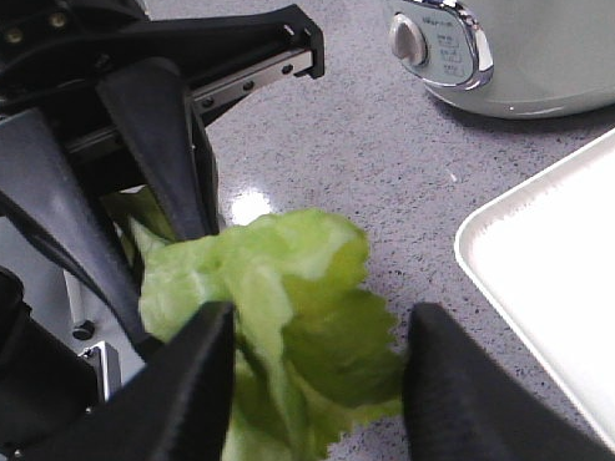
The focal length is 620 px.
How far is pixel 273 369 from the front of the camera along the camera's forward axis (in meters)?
0.100

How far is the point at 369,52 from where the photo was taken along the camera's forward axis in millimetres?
618

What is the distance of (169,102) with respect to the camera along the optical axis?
169 millimetres

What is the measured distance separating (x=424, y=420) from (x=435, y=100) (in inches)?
17.69

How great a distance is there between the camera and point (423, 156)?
47.8 cm

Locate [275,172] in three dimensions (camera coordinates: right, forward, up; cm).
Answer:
(-2.8, 54.2, 5.1)

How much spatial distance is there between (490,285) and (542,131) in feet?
0.475

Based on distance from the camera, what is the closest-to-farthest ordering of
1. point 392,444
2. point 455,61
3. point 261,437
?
1. point 261,437
2. point 392,444
3. point 455,61

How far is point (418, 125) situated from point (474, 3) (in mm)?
145

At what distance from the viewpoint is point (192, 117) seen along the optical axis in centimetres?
17.4

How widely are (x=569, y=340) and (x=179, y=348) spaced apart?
0.281 metres

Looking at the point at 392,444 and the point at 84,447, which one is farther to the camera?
the point at 392,444

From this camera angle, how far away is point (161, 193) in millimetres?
159

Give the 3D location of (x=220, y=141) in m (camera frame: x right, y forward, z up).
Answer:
(-0.087, 0.613, 0.089)

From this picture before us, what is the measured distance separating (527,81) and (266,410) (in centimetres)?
34.8

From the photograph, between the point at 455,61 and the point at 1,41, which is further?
the point at 455,61

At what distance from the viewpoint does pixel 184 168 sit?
0.531 feet

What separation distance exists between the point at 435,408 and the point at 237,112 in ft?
1.862

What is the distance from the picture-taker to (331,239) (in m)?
0.096

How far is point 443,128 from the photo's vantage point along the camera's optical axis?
1.615ft

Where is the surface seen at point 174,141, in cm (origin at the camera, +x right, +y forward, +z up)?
(-3.6, 16.5, 2.4)

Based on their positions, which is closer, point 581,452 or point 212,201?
point 581,452

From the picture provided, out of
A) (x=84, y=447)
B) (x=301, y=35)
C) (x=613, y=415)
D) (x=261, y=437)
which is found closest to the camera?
(x=84, y=447)
